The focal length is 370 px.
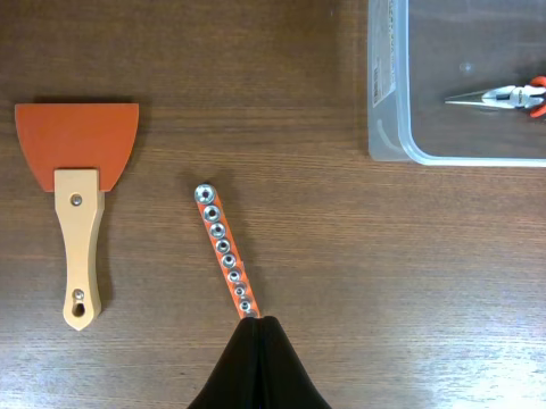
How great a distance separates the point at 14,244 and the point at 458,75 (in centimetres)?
40.4

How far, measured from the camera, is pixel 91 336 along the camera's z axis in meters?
0.306

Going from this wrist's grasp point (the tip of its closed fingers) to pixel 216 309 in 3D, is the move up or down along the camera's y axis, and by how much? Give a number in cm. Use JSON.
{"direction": "down", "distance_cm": 5.5}

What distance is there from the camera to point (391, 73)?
0.229 m

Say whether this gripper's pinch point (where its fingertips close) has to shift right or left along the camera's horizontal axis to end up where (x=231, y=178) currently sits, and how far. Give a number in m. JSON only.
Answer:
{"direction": "left", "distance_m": 0.031}

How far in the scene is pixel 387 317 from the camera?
320 mm

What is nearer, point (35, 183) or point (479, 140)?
point (35, 183)

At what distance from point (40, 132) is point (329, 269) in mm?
261

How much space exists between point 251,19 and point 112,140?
0.504 ft

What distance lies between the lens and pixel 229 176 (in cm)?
31.1

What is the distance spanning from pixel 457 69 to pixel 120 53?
0.943ft

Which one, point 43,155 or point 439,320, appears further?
point 439,320

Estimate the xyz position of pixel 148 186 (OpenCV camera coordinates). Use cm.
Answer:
(-10.4, -1.5, 30.7)

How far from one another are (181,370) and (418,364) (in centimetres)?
20.4

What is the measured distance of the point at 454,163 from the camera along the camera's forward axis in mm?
223

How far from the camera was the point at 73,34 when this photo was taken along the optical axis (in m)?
0.302

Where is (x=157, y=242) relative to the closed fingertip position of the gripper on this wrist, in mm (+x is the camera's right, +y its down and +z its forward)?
(-94, -2, 213)

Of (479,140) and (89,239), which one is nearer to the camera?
(89,239)

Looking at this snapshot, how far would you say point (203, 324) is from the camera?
0.311m

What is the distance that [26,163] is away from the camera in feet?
0.987

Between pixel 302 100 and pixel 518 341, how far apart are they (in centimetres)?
28.3

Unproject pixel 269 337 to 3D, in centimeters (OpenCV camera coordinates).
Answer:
(-0.1, 2.9, 8.0)

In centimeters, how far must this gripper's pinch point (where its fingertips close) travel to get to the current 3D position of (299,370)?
3.0

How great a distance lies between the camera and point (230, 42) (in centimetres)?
30.9

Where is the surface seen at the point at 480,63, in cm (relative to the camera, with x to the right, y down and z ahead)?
(17.9, -12.2, 32.1)
